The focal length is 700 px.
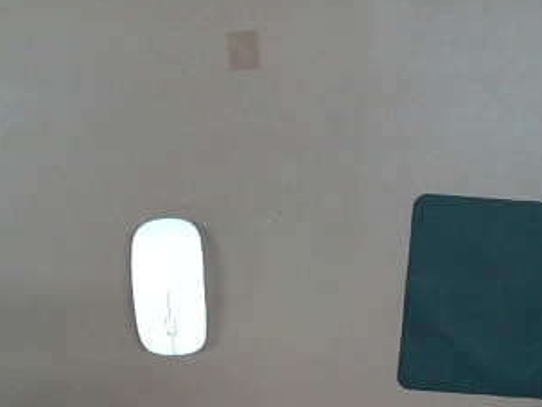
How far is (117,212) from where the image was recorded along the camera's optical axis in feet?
1.87

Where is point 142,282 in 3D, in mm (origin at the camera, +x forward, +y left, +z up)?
(559, 104, -65)

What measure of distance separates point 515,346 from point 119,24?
41.4cm

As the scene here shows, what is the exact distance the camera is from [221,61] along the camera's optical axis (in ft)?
1.85

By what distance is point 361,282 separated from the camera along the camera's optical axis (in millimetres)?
569

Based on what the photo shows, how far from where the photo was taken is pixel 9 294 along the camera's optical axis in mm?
573

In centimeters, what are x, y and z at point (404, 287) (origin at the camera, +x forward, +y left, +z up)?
(56.8, -10.9, -7.0)

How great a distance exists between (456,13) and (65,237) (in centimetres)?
36.0

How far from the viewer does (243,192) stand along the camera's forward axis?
56.8cm

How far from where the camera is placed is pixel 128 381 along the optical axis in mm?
574

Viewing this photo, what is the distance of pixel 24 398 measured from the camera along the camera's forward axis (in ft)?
1.89

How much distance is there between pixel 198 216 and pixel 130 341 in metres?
0.12

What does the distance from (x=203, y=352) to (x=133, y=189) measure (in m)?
0.15

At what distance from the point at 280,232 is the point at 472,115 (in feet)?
0.58

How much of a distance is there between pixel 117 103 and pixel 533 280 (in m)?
0.37

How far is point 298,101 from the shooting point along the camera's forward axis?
1.852ft

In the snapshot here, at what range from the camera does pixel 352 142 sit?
565 mm

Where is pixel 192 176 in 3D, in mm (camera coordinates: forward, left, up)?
(568, 63, 21)
